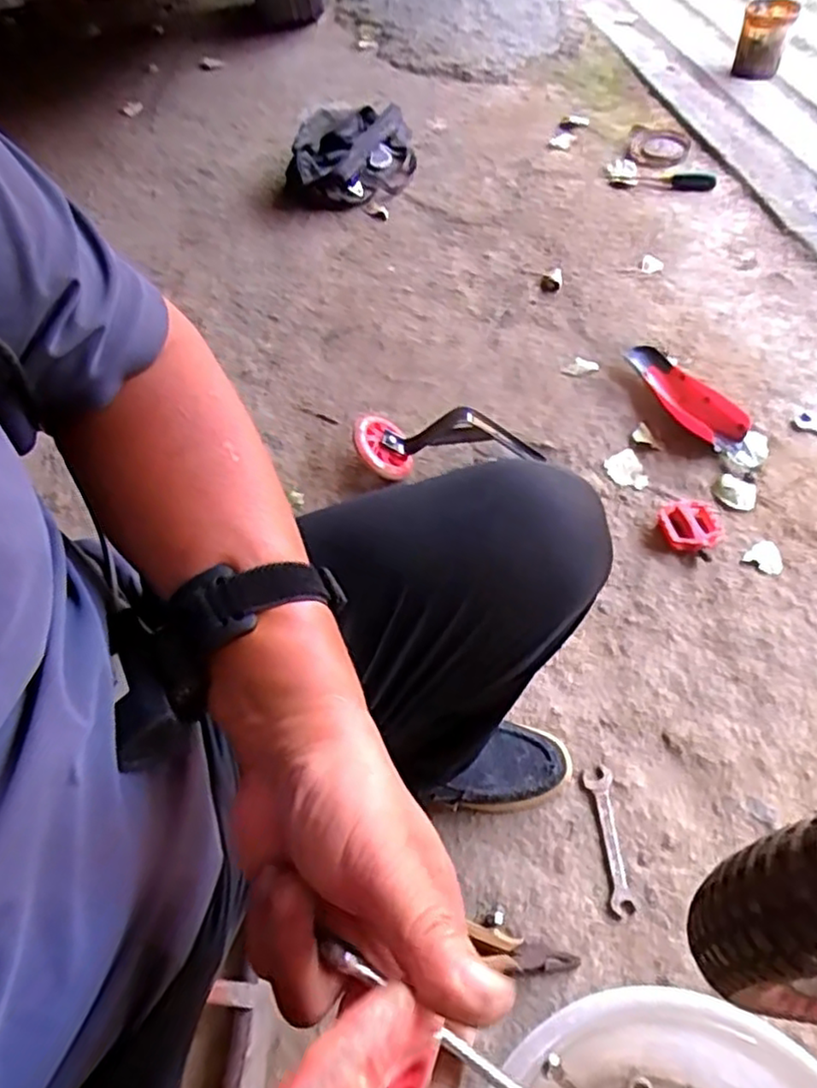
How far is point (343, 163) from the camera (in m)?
1.520
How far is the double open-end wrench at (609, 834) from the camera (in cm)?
73.9
